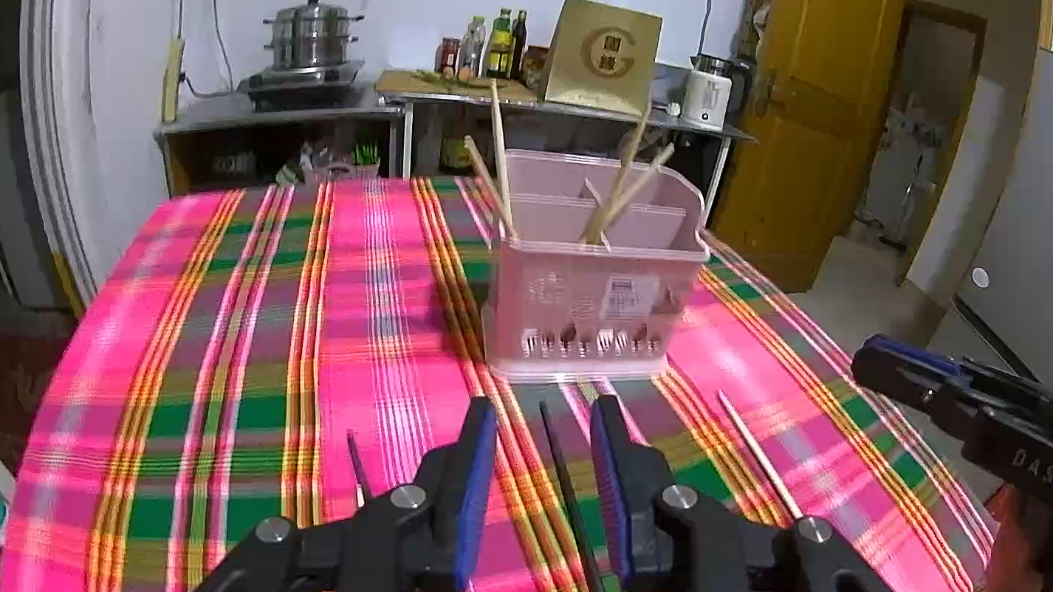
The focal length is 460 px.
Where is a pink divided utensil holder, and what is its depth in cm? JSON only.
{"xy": [569, 309], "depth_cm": 30.7}
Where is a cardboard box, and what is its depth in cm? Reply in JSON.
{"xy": [602, 53], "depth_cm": 111.9}
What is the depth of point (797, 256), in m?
1.89
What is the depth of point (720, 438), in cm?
30.3
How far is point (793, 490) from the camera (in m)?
0.27
